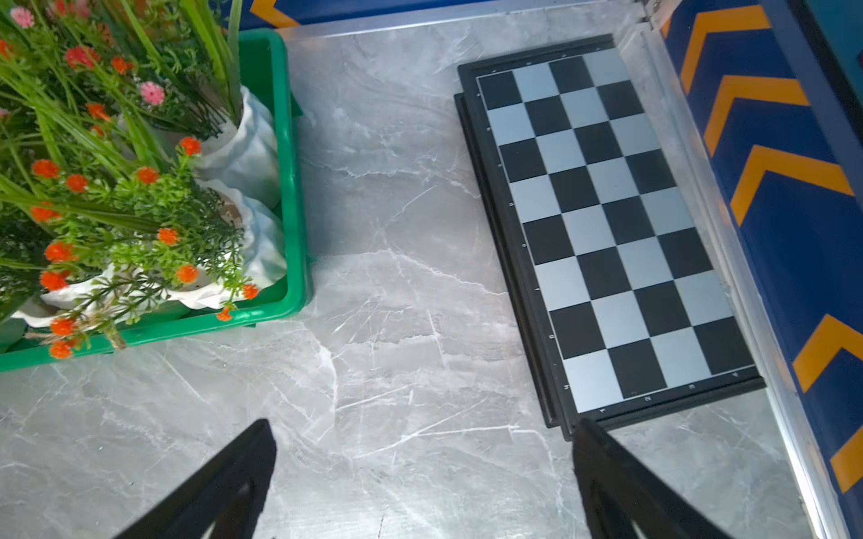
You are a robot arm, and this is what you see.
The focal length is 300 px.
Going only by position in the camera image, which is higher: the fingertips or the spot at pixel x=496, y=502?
the fingertips
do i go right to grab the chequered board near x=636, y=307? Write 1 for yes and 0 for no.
1
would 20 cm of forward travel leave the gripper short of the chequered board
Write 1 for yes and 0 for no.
0
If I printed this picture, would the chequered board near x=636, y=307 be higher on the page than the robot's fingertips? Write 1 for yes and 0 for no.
1
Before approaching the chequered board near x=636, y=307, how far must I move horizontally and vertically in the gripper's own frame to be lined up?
16.8 cm right / 4.8 cm down
